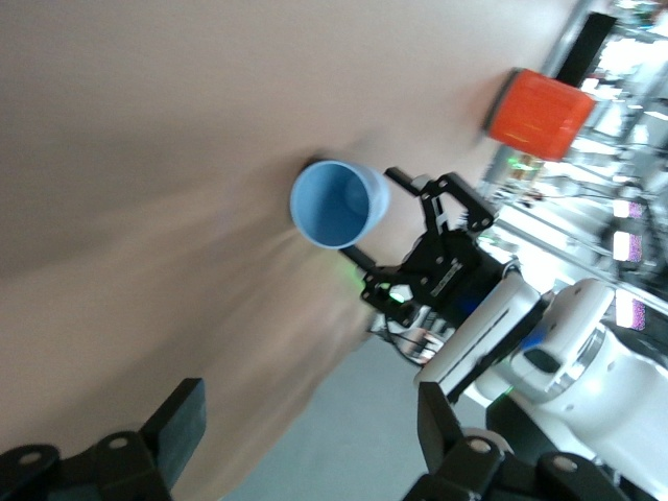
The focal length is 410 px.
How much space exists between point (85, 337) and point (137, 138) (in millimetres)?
126

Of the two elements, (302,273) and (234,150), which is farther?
(302,273)

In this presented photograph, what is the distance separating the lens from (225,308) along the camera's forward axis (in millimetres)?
372

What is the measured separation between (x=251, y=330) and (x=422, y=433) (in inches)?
12.78

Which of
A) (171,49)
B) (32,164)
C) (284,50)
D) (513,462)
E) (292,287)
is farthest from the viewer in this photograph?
(292,287)

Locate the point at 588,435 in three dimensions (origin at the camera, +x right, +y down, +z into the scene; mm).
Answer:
(205, 148, 328)

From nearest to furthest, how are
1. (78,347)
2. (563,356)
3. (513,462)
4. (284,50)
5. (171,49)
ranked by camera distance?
1. (513,462)
2. (171,49)
3. (78,347)
4. (284,50)
5. (563,356)

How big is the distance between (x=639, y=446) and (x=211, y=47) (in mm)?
401

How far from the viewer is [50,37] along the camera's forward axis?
0.494 ft

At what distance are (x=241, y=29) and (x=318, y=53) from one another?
84 mm

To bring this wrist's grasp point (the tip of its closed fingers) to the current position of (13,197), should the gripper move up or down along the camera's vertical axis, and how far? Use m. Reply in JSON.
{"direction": "up", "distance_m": 0.086}

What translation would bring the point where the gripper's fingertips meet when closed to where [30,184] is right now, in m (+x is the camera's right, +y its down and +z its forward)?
(-0.120, -0.092, 0.006)

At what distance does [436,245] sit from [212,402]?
30.2cm

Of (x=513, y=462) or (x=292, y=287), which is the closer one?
(x=513, y=462)

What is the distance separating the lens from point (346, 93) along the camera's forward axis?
35.7 centimetres

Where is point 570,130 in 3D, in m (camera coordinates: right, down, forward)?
(0.525, -0.280, 0.904)

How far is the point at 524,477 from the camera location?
0.334ft

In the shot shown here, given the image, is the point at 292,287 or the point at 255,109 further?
the point at 292,287

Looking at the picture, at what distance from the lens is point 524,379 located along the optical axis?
33.8cm

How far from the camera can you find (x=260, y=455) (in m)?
0.779

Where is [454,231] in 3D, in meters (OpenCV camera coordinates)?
(0.107, -0.022, 0.369)

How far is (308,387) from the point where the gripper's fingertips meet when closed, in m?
0.702

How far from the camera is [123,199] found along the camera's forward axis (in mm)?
215

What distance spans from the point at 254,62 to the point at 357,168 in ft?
0.452

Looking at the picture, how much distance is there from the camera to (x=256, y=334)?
462 millimetres

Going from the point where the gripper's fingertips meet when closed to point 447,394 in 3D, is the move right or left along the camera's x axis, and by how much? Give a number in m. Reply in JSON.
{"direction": "right", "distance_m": 0.103}

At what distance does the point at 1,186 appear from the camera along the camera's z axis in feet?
0.530
